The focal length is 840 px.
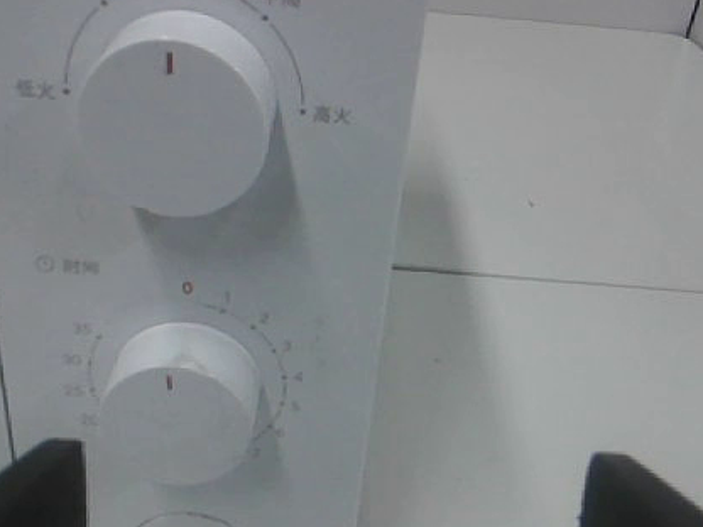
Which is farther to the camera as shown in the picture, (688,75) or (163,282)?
(688,75)

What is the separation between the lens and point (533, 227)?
1.784ft

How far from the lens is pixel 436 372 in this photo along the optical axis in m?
0.40

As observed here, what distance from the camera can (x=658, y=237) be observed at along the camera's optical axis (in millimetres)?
545

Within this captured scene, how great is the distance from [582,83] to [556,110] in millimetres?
93

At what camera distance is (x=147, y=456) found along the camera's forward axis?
0.20 m

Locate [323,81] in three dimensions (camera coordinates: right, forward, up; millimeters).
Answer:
(-6, 174, 37)

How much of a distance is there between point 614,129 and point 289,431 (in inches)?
22.43

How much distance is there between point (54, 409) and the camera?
0.21m

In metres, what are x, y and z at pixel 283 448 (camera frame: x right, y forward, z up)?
(-0.018, 0.220, -0.049)

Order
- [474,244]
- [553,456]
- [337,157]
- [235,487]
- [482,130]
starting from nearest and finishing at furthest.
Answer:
[337,157] → [235,487] → [553,456] → [474,244] → [482,130]

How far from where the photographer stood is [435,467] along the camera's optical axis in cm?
34.3

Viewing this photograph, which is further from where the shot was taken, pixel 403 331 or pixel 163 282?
pixel 403 331

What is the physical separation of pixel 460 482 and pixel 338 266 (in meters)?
0.17

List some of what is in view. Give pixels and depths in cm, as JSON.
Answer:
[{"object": "knobs", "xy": [176, 103], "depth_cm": 16.0}]

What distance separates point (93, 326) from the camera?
0.20 m

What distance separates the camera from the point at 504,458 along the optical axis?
0.35 metres

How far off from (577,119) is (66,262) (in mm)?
603
